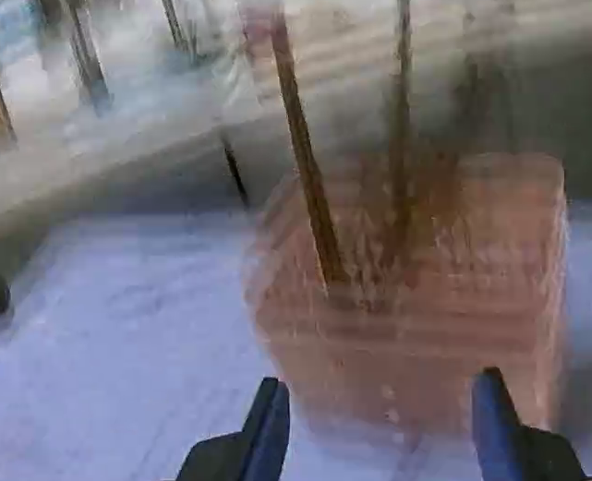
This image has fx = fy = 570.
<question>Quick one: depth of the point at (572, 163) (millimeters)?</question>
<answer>About 756 mm.</answer>
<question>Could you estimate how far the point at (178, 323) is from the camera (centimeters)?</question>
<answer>About 49.0 cm.</answer>
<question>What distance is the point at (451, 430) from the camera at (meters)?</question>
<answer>About 0.297 m.</answer>
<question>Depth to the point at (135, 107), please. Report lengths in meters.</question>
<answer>About 0.896 m.</answer>
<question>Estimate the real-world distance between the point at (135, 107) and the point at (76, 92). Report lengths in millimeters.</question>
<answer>About 439 mm.</answer>
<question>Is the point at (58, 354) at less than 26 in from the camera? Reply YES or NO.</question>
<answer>YES.</answer>
